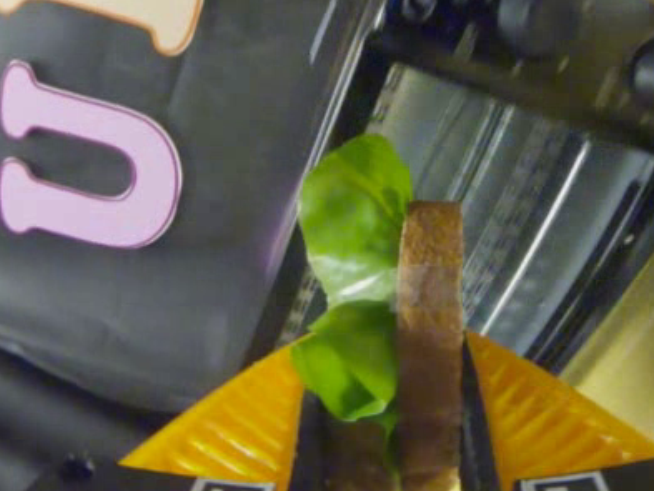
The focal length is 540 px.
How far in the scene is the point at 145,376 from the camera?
3.284ft

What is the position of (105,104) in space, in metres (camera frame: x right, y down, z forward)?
(-0.305, -0.202, 0.673)

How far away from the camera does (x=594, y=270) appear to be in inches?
9.64

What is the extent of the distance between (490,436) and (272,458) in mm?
40

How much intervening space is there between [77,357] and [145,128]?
566 millimetres

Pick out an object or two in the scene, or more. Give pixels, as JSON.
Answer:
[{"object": "toaster oven", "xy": [558, 90]}]

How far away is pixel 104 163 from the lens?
73.4 cm

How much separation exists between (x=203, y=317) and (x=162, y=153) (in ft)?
1.11

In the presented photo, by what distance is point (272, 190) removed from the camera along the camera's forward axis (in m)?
0.77

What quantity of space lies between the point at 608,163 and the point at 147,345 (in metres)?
0.90

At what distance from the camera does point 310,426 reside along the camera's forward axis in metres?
0.11

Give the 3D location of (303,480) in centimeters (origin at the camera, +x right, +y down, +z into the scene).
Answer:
(-0.5, 4.8, 8.8)

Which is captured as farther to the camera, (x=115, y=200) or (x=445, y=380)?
(x=115, y=200)

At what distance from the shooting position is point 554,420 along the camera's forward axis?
0.323ft

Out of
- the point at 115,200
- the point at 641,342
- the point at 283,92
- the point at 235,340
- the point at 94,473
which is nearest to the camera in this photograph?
the point at 94,473

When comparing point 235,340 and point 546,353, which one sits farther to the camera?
point 235,340

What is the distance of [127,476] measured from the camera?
80 mm

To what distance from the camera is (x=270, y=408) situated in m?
0.11
